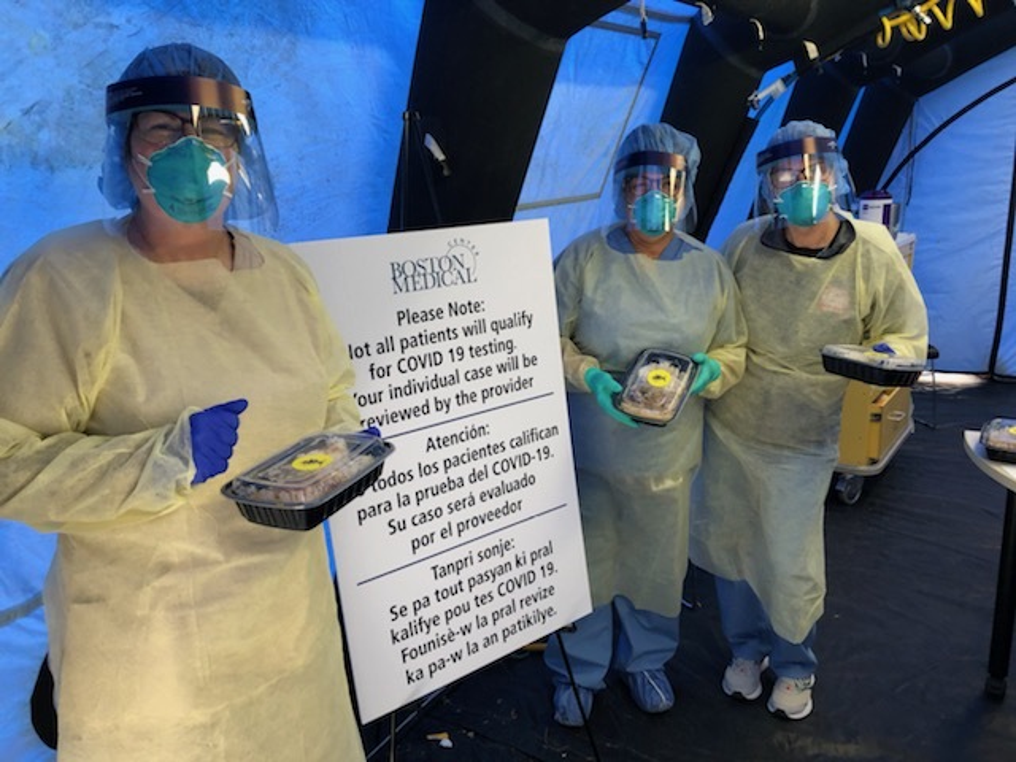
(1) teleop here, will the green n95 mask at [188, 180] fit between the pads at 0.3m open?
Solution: yep
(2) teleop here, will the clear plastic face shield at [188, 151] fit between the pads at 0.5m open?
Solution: yep
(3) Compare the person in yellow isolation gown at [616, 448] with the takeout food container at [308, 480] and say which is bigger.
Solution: the person in yellow isolation gown
